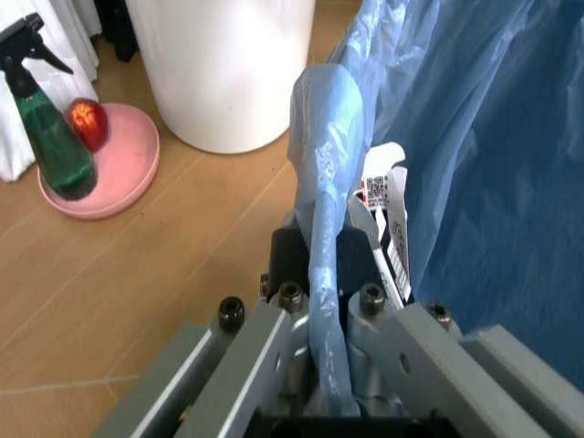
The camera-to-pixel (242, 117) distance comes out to 22.0 inches.
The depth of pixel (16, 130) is 20.0 inches.
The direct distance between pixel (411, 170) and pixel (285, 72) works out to 15.6 inches.
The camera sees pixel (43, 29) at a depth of 18.3 inches.
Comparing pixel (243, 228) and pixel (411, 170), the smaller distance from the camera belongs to pixel (411, 170).
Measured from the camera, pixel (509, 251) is 8.1 inches away.
